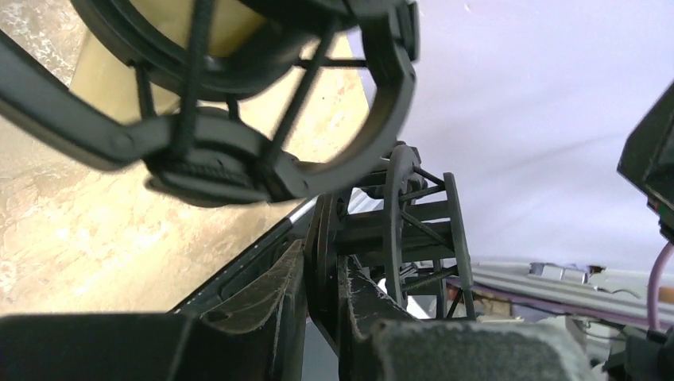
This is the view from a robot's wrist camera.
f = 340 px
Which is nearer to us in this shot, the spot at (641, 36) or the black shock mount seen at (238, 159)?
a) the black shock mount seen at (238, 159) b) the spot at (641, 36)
a
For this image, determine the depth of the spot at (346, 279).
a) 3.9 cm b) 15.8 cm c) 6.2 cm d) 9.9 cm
d
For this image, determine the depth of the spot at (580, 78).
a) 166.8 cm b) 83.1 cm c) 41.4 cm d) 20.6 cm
c
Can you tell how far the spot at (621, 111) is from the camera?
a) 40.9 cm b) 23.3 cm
a
